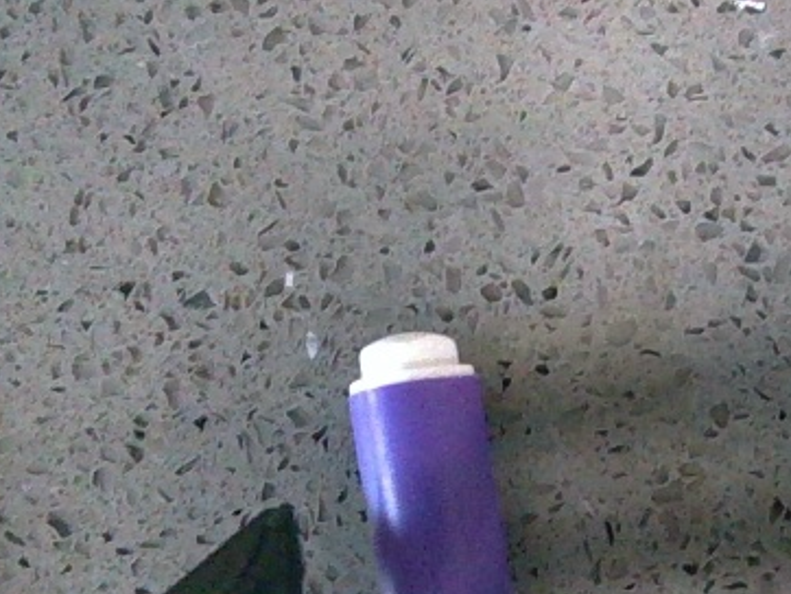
The purple marker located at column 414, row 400 right of the gripper? True or false?
Answer: false
What distance separates the purple marker from the camera, in centimeters? A rough figure will do.
Answer: Somewhere near 10 centimetres.
